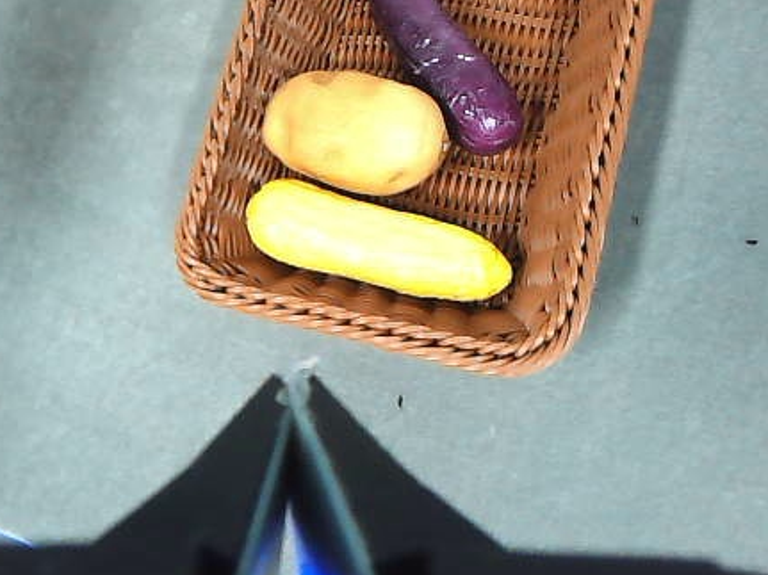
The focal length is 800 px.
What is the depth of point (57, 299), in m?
0.47
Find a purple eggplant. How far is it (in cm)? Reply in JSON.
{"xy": [435, 32], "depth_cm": 39.6}
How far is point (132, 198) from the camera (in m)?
0.47
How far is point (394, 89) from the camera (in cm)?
37.5
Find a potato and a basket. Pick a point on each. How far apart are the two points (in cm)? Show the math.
Potato: at (355, 132), depth ≈ 37.5 cm
Basket: at (237, 150), depth ≈ 40.2 cm
Difference in the image plane ≈ 5.7 cm
Depth difference = 40.2 - 37.5 = 2.7 cm
Total distance = √(difference in the image plane² + depth difference²) = √(5.7² + 2.7²) = 6.3 cm
